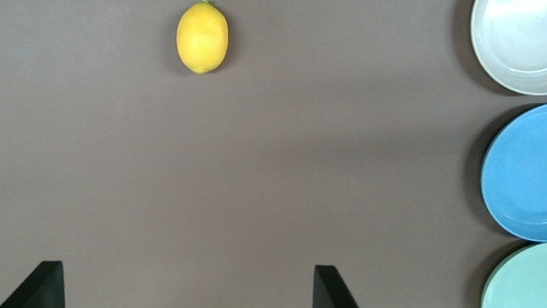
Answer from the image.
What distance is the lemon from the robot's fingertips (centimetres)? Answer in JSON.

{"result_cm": 39.9}

